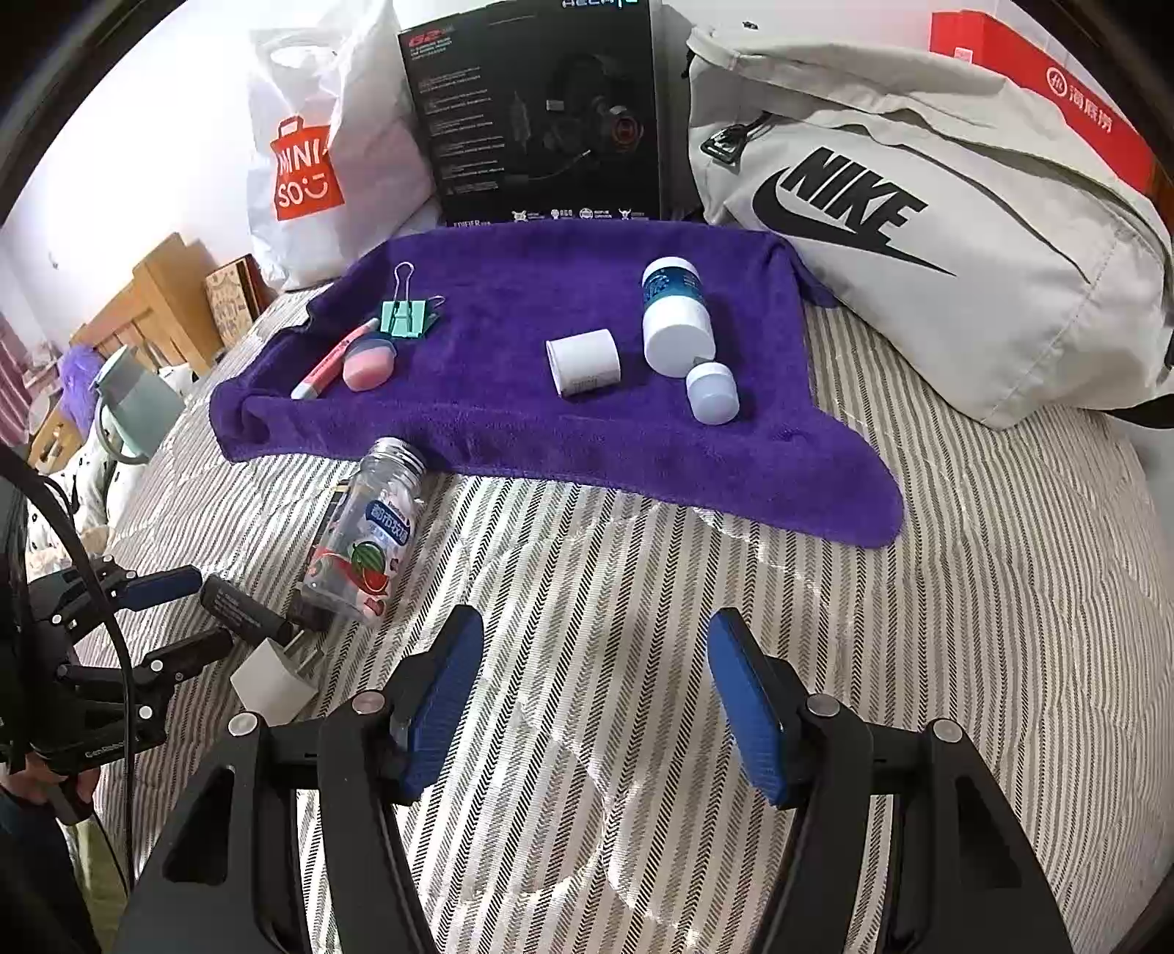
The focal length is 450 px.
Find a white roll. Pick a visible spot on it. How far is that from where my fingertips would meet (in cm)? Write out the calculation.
Where the fingertips would meet: pixel (599, 623), depth ≈ 12.9 cm
White roll: pixel (585, 362), depth ≈ 20.9 cm
Forward = object depth - fingertip depth = 20.9 - 12.9 = 8.0 cm
Right of the fingertips ≈ -0.6 cm
Down from the fingertips ≈ -10.2 cm
Total distance = √(forward² + right² + down²) = √(8.0² + (-0.6)² + (-10.2)²) = 13.0 cm
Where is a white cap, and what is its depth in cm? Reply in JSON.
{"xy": [711, 385], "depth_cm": 19.4}
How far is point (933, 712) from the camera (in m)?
0.12
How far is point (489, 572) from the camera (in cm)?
18.2
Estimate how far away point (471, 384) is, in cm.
24.2
